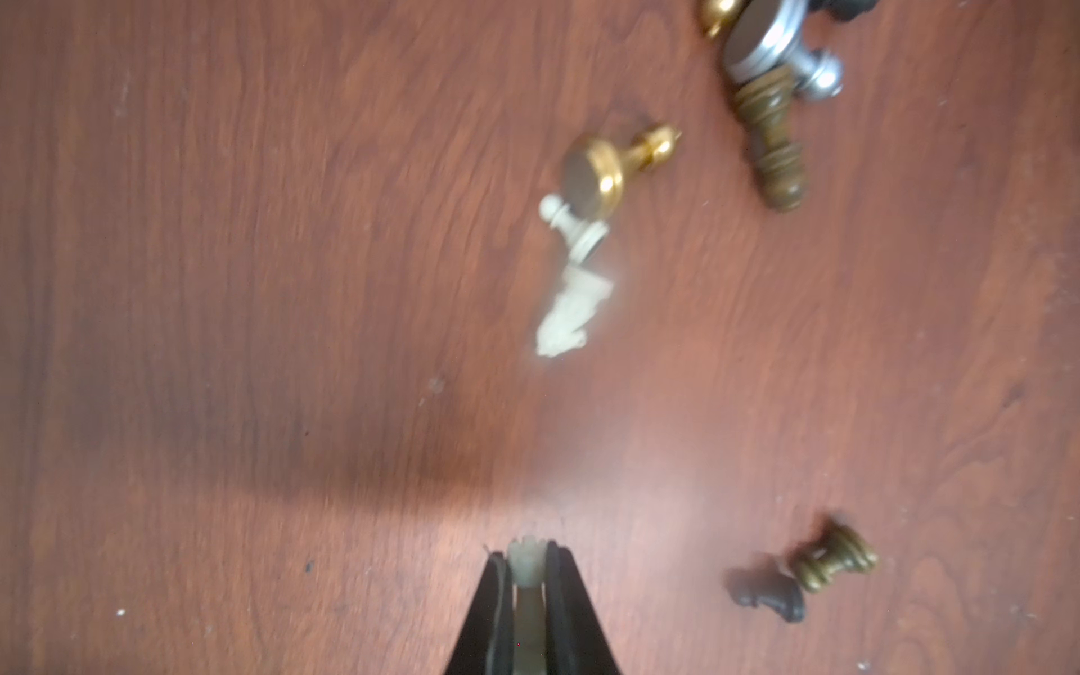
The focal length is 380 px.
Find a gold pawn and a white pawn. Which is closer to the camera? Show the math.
Gold pawn: pixel (845, 554), depth ≈ 15.5 cm
White pawn: pixel (583, 233), depth ≈ 12.6 cm
Compare the depths: 12.6 < 15.5
Closer: white pawn
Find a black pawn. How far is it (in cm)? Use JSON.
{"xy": [763, 586], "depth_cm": 15.8}
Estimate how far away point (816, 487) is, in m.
0.157
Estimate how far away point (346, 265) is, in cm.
13.4
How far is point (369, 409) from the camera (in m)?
0.138
